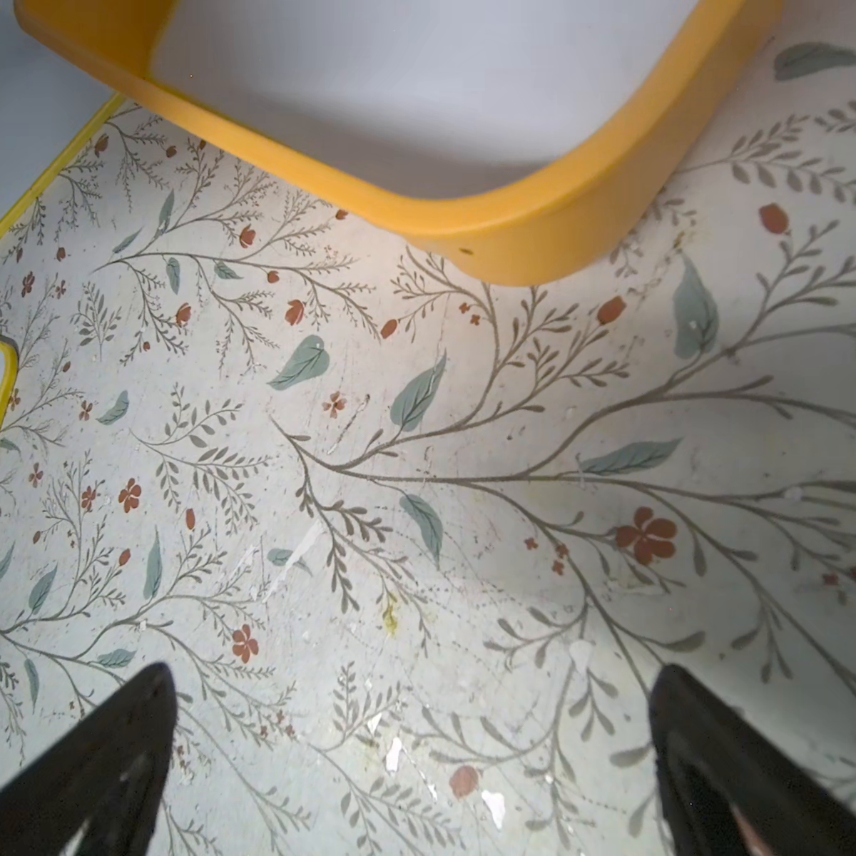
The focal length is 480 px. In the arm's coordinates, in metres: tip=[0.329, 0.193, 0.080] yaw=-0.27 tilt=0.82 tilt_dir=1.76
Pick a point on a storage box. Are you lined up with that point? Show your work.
Storage box: pixel (533, 222)
Going straight down, the gripper lands at: (513, 639)
Gap right in the picture ≈ 0.028 m
Gap up in the picture ≈ 0.091 m
Picture right, in the arm's axes = (cos(yaw), sin(yaw)) = (cos(-0.27), sin(-0.27)) = (0.964, -0.267)
Picture up, in the arm's axes = (-sin(yaw), cos(yaw)) = (0.267, 0.964)
Move = gap right × picture right + gap up × picture up = 0.028 × (0.964, -0.267) + 0.091 × (0.267, 0.964) = (0.051, 0.080) m
Goal = tip + move = (0.329, 0.193) + (0.051, 0.080) = (0.380, 0.273) m
Distance to move = √(0.051² + 0.080²) = 0.095 m
Lined up (within 0.02 m)? 0.095 ≥ 0.02, so no
